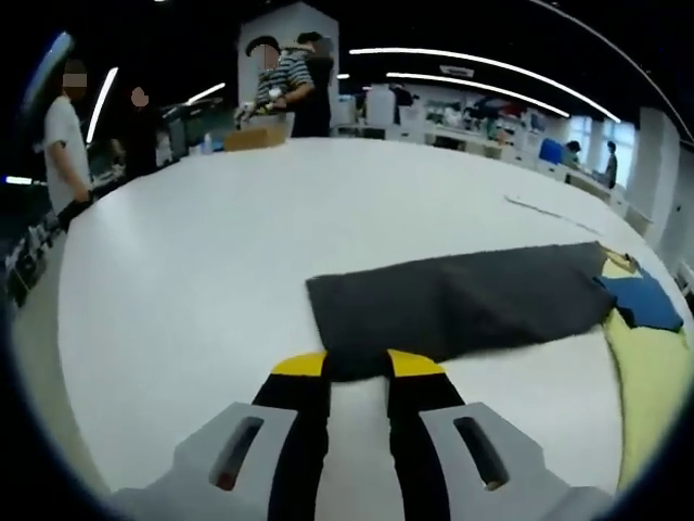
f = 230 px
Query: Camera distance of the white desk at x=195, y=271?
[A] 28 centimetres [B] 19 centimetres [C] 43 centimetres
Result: [B] 19 centimetres
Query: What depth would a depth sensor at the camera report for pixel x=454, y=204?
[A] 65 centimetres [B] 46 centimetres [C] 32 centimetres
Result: [C] 32 centimetres
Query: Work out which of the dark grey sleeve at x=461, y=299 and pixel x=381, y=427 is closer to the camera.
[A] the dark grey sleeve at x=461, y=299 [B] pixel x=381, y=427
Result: [B] pixel x=381, y=427
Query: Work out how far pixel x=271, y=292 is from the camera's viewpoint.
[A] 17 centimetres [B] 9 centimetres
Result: [A] 17 centimetres
